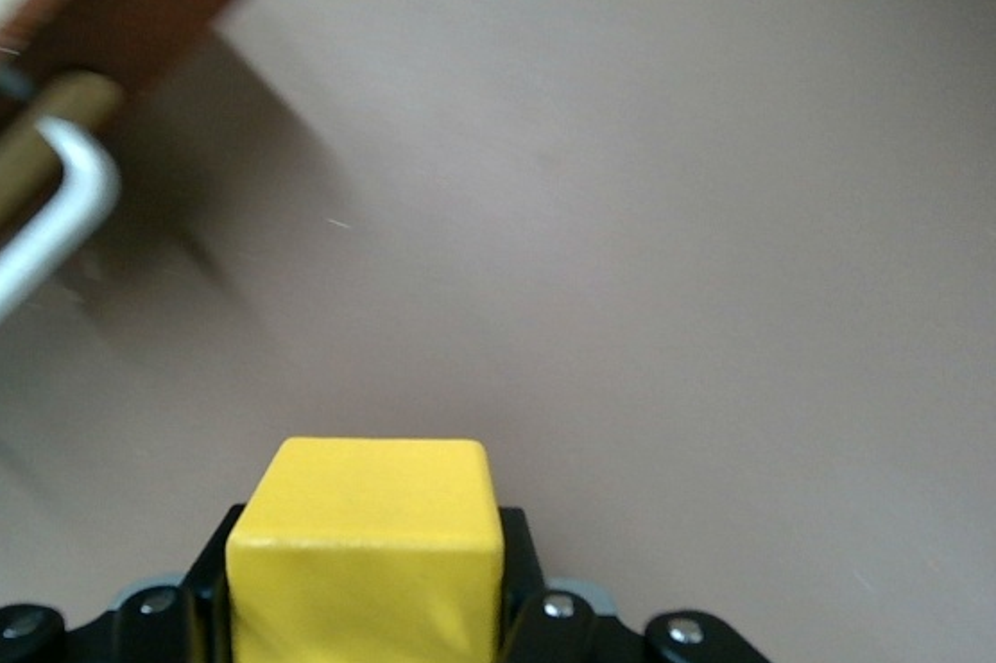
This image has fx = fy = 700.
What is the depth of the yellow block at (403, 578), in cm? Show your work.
True span: about 5.1 cm
Edge pixels: (230, 578), (500, 578)
Apparent span = 500 - 230 = 270 px
Distance = focal length * true span / apparent span = 700 * 5.1 / 270 = 13.2 cm
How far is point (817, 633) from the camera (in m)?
0.360
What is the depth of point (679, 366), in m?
0.369
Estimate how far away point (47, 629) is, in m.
0.108
